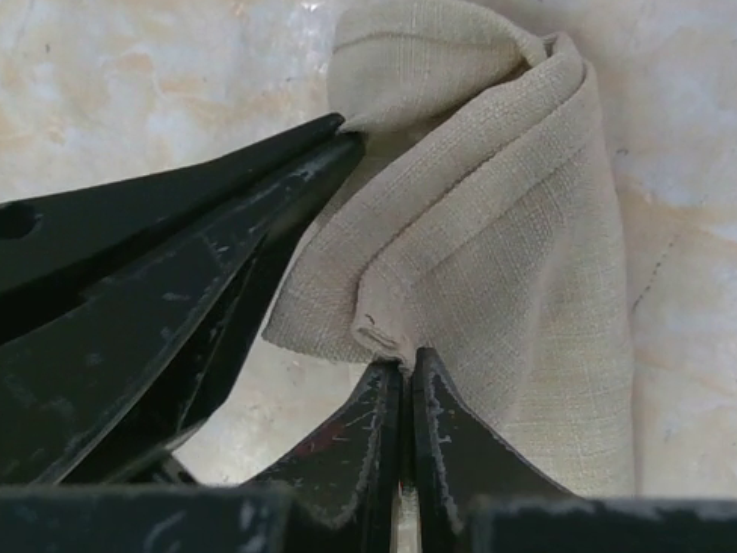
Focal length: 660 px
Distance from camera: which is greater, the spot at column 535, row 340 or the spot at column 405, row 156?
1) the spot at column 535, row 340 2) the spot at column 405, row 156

1

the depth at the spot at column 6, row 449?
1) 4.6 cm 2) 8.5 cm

2

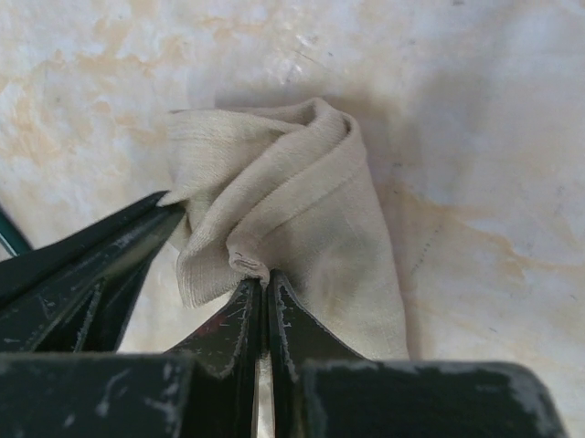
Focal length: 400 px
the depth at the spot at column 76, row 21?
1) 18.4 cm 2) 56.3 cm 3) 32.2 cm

1

